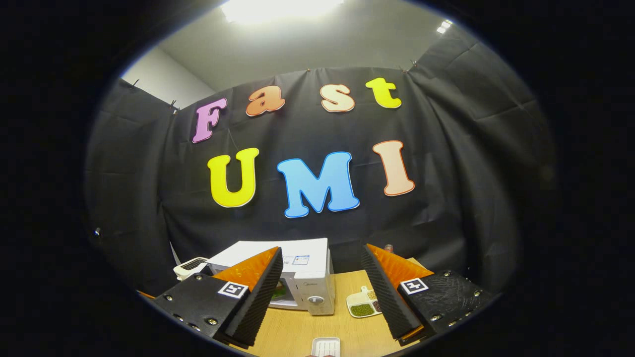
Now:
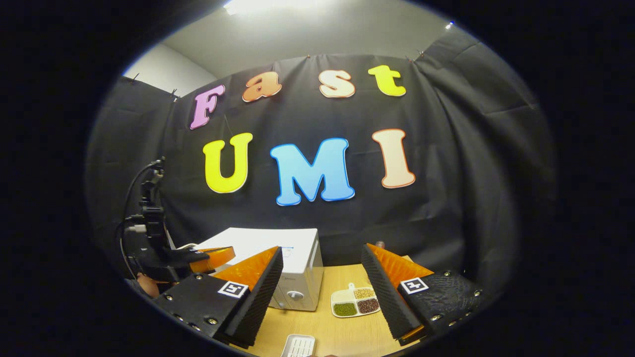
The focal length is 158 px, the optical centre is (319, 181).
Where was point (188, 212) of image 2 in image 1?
[193, 226]
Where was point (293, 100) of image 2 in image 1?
[296, 115]
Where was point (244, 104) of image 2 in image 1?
[248, 118]
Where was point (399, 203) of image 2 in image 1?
[401, 209]
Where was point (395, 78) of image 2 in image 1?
[390, 90]
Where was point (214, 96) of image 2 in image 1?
[216, 109]
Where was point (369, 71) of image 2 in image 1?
[366, 84]
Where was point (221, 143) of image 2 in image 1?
[226, 157]
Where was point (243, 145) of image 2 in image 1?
[250, 159]
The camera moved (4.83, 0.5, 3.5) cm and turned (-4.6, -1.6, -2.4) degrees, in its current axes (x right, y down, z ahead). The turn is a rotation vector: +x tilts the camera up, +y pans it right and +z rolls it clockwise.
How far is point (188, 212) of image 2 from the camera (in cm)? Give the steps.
Match in image 1: (193, 226)
Lens distortion: too large to triangulate
Estimated depth ≈ 66.6 cm
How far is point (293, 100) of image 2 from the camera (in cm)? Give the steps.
Match in image 1: (296, 115)
Lens distortion: too large to triangulate
Estimated depth ≈ 66.0 cm
